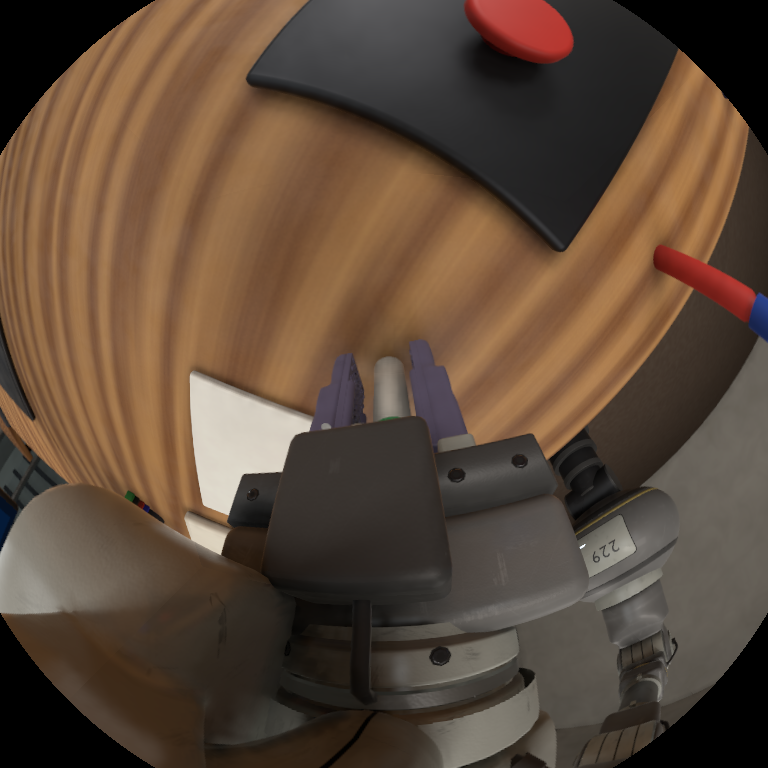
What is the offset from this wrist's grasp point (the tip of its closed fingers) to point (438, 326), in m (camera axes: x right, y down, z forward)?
(0.032, -0.025, 0.001)

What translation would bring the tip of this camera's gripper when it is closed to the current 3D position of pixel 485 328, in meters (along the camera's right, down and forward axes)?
(0.063, -0.025, 0.002)

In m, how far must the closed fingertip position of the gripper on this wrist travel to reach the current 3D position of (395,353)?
0.016

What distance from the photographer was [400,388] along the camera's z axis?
0.482 ft

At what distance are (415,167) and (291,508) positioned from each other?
148mm

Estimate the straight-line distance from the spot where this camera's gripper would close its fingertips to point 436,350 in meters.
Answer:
0.036

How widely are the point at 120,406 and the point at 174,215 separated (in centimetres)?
22.5

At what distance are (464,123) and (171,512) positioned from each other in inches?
24.57

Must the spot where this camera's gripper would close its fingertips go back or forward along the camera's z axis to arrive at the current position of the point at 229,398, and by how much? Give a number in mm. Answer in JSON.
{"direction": "forward", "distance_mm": 21}

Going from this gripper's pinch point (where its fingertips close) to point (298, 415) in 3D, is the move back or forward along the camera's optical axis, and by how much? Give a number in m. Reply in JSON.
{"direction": "forward", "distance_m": 0.034}

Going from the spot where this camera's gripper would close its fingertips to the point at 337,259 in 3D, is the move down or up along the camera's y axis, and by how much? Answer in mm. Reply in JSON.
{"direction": "up", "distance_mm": 57}

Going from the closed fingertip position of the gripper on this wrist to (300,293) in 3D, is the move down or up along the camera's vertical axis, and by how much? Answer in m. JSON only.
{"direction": "up", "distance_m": 0.042}

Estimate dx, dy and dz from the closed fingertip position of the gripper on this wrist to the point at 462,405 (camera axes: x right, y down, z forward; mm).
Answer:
(59, 26, 40)

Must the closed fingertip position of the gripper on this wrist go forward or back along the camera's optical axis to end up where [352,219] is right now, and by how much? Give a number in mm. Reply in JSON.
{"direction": "back", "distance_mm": 37}

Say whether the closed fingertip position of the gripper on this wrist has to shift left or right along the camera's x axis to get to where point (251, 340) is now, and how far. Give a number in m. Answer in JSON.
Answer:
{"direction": "left", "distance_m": 0.088}

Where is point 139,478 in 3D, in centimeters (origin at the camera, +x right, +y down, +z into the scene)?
(-39.0, 15.1, 28.5)

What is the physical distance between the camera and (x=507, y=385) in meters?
0.187

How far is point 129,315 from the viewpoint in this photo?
0.139m

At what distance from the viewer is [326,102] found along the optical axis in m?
0.074

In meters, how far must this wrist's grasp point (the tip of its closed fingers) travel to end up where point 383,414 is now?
0.037
